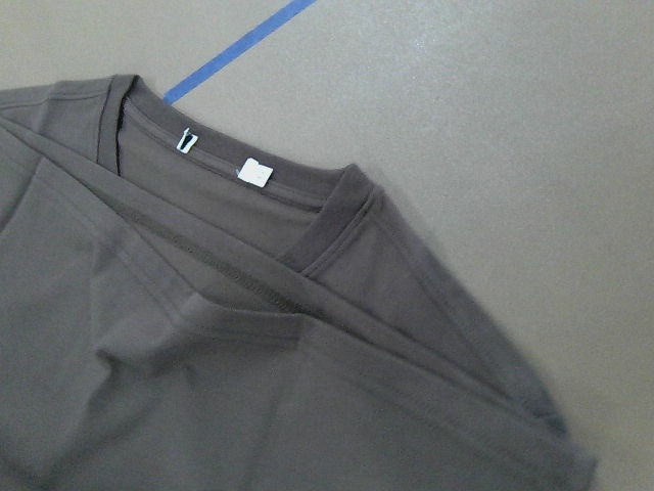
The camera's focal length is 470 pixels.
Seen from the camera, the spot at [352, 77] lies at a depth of 11in.
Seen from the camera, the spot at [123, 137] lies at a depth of 12in.
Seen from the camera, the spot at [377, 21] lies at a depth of 11in.
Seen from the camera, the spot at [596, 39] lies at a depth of 9in.
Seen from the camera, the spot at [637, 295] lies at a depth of 8in.
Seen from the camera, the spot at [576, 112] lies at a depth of 9in.
